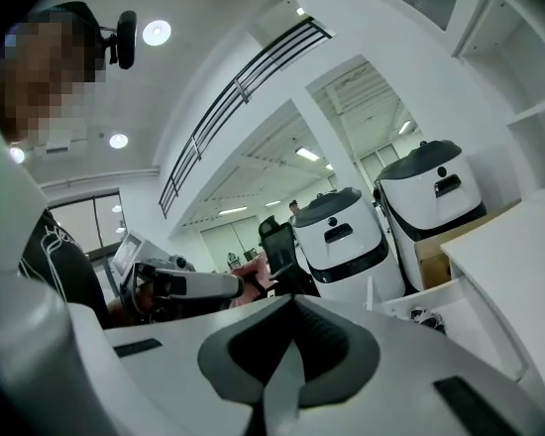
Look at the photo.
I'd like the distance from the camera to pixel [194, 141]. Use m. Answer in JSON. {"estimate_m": 3.038}
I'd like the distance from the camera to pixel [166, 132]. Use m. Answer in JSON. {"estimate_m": 3.720}
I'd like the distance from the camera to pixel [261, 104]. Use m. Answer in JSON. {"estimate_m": 1.835}
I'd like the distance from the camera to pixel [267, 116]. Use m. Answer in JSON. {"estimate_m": 1.823}
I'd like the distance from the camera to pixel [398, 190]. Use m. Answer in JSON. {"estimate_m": 0.661}
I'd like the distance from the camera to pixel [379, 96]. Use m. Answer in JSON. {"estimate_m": 2.189}
